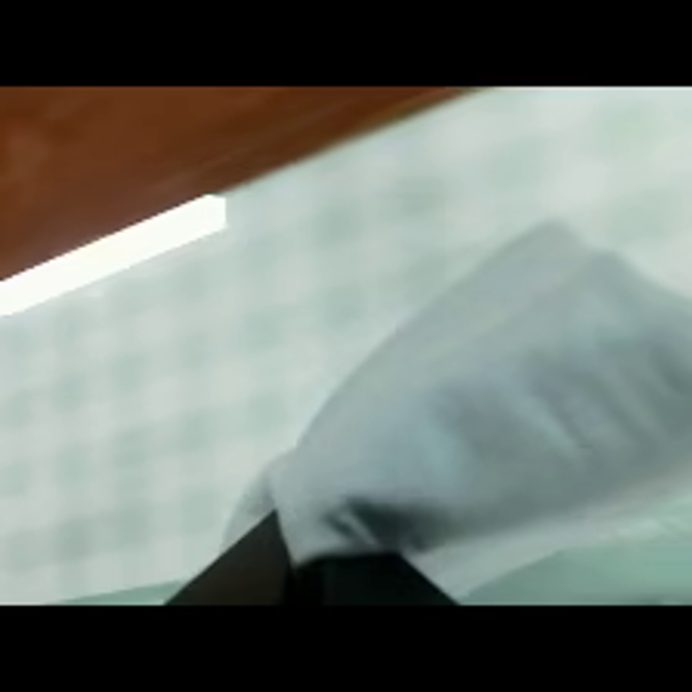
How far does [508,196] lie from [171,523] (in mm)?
411

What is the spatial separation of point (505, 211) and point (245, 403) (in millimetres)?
278

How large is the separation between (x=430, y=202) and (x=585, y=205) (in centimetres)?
12.3

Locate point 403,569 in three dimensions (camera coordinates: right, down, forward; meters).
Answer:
(0.021, 0.038, 0.146)

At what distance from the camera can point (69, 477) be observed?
727 mm

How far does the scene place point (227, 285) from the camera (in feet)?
2.229

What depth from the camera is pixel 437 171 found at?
594 millimetres

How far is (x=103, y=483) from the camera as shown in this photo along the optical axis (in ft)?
2.322

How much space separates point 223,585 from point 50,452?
0.652 metres

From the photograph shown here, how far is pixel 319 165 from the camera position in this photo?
2.090 ft

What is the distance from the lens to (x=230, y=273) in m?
0.680

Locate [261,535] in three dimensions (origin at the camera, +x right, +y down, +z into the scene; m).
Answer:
(-0.009, 0.036, 0.166)

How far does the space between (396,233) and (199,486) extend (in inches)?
11.45

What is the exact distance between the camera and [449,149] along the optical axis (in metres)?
0.584

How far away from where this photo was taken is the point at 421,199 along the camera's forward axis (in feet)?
1.969

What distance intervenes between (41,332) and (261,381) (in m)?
0.282

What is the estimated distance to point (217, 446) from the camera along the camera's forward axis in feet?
2.163

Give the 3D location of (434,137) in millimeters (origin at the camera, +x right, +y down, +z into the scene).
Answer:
(111, -206, 591)
